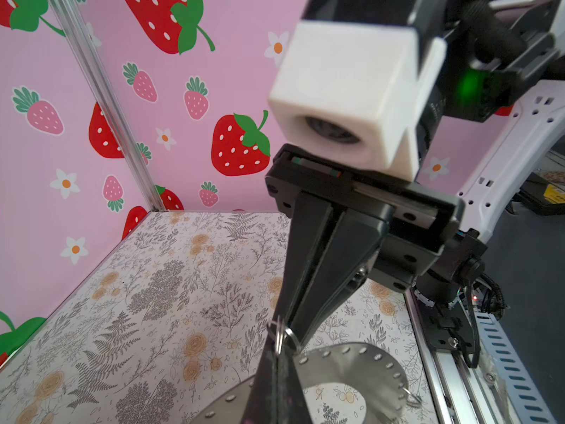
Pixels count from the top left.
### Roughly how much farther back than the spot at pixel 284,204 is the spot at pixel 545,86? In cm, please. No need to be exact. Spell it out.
Fourteen centimetres.

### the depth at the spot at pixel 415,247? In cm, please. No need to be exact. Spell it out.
Thirteen centimetres.

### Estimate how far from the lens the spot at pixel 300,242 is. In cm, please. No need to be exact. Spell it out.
Twelve centimetres.

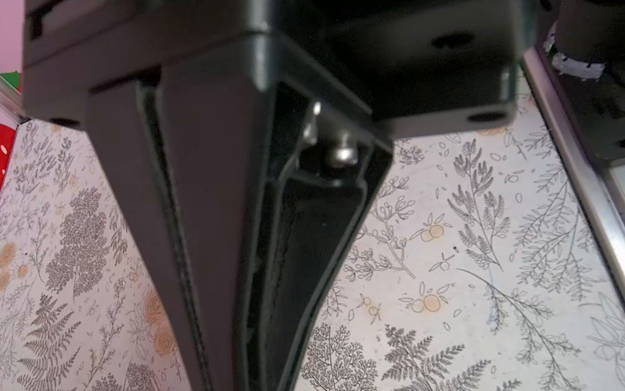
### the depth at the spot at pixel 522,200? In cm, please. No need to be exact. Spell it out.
Thirty-six centimetres.

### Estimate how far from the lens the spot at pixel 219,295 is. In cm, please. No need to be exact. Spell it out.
Seven centimetres.

